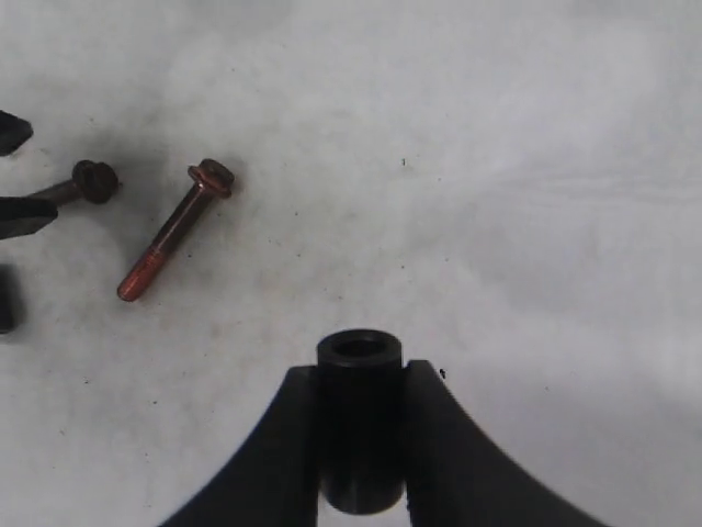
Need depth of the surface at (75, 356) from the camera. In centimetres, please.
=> 22.9
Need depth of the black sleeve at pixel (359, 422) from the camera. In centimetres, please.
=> 10.1
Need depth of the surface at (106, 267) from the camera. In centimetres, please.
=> 22.8
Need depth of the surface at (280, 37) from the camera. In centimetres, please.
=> 21.0
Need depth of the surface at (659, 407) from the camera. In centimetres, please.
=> 18.5
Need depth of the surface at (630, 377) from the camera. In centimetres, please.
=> 18.6
